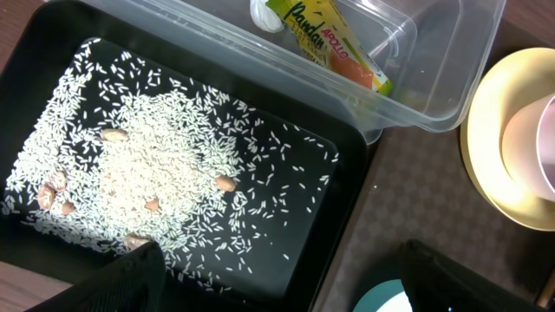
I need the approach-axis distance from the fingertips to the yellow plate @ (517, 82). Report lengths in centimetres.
Approx. 22.9 centimetres
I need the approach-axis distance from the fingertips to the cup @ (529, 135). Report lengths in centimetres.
Approx. 16.7 centimetres
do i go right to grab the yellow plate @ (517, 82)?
Yes
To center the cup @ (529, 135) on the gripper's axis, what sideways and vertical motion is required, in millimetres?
Right: 229 millimetres, down: 23 millimetres
